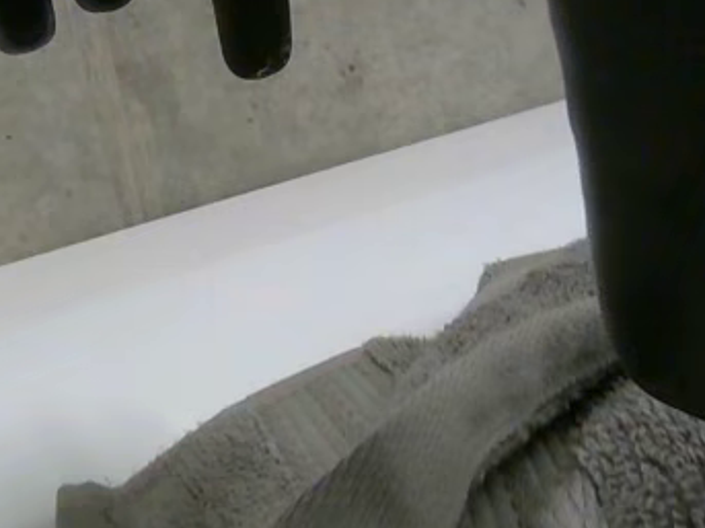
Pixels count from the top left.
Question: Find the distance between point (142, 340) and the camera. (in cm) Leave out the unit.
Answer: 39.3

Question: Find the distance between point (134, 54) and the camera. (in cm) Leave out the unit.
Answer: 58.3

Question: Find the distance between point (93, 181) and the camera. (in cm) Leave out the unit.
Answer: 58.3

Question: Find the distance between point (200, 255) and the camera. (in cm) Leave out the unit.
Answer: 50.9

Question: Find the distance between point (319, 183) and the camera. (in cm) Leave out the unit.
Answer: 64.3

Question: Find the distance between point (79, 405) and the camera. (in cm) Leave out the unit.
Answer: 33.6

